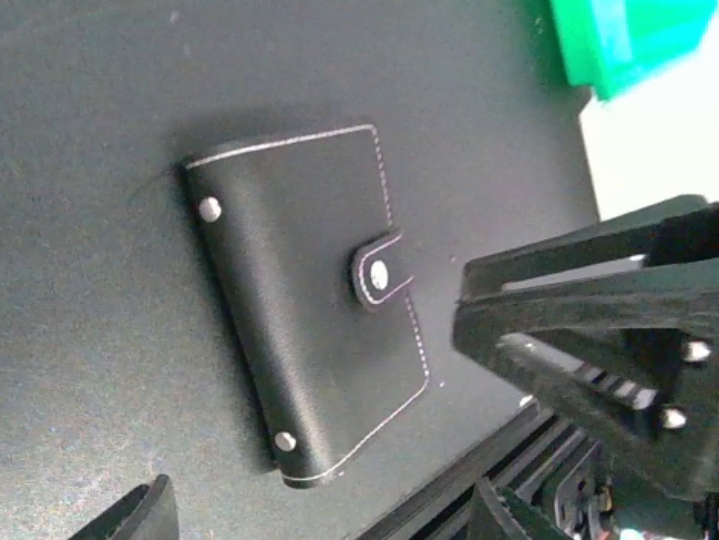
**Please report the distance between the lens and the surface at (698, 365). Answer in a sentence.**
The surface at (698, 365) is at a depth of 15.5 centimeters.

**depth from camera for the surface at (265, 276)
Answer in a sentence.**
Relative to the camera, the surface at (265, 276) sits at a depth of 17.2 centimeters.

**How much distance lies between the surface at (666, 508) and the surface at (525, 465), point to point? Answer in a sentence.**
In the real scene, the surface at (666, 508) and the surface at (525, 465) are separated by 11.1 centimeters, point to point.

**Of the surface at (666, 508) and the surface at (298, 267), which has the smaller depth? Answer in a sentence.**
When the surface at (666, 508) and the surface at (298, 267) are compared by distance to the camera, the closer is the surface at (298, 267).

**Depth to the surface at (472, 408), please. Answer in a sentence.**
The distance from the camera to the surface at (472, 408) is 30.0 centimeters.

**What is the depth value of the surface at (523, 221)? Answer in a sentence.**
Measured from the camera, the surface at (523, 221) is 36.4 centimeters away.

